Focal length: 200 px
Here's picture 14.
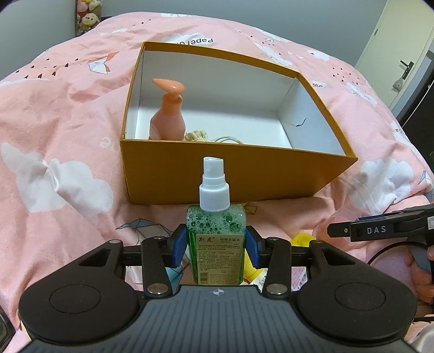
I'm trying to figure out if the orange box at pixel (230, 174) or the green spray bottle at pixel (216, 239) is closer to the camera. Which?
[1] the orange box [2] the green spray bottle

[2] the green spray bottle

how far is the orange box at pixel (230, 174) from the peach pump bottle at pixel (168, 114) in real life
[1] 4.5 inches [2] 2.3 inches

[1] 4.5 inches

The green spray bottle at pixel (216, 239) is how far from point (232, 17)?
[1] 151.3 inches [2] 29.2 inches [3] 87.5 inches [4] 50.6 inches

[3] 87.5 inches

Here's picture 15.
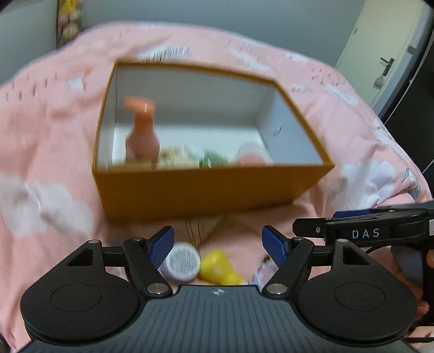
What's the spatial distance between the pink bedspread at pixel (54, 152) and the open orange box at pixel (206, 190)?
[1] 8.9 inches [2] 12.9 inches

[1] 8.9 inches

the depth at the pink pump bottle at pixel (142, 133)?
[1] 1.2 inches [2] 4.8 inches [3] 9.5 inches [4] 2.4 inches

[3] 9.5 inches

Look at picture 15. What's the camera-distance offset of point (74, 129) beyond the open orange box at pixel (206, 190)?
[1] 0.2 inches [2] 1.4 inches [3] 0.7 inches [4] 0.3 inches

[2] 1.4 inches

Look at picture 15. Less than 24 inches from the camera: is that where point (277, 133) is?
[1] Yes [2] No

[1] Yes

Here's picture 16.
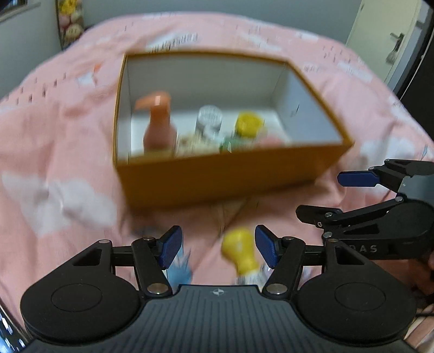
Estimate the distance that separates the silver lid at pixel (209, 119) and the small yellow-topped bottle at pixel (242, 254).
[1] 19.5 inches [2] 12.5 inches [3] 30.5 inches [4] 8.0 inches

[4] 8.0 inches

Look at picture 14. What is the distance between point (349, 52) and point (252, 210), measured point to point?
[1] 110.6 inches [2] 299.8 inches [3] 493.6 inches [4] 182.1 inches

[1] 110.6 inches

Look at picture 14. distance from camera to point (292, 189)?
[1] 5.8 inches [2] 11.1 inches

[2] 11.1 inches

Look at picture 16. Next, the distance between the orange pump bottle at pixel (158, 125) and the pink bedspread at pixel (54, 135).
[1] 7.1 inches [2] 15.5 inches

[1] 7.1 inches

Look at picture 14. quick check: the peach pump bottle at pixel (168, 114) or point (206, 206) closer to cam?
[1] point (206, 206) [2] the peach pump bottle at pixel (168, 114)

[1] point (206, 206)

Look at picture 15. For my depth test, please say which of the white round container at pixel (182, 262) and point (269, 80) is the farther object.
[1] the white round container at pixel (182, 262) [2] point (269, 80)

[2] point (269, 80)

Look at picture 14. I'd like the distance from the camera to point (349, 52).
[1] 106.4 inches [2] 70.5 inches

[2] 70.5 inches

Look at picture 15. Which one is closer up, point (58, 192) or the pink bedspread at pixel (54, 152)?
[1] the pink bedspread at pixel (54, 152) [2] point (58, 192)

[2] point (58, 192)

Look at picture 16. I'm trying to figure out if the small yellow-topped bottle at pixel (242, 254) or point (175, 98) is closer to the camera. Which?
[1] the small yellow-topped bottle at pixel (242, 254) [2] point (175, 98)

[1] the small yellow-topped bottle at pixel (242, 254)

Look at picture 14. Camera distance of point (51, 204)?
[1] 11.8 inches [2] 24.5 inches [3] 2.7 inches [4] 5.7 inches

[4] 5.7 inches

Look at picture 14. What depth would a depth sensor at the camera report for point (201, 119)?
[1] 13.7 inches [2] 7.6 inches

[1] 13.7 inches

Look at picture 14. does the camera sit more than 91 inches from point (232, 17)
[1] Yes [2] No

[2] No

